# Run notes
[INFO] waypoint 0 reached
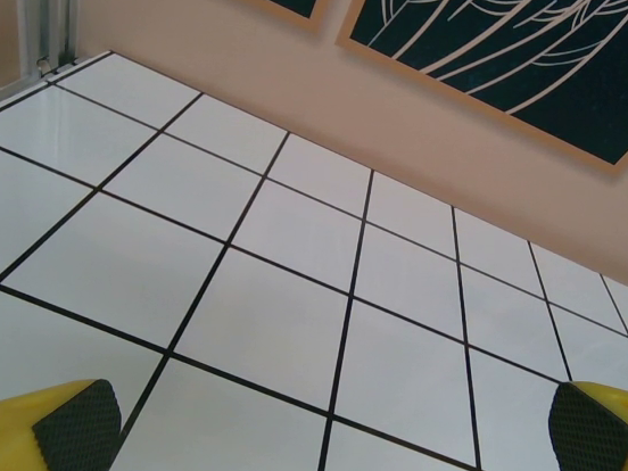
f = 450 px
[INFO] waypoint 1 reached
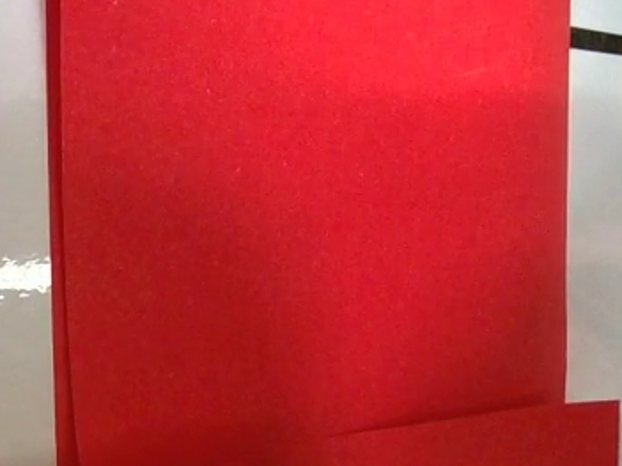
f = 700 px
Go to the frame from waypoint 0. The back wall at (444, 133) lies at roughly forty-seven centimetres from the camera.
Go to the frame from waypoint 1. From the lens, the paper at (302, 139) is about ten centimetres away.
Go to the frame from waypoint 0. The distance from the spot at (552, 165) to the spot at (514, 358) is twenty-three centimetres.
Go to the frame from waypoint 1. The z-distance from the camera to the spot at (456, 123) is eleven centimetres.
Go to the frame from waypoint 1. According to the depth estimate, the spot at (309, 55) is ten centimetres from the camera.
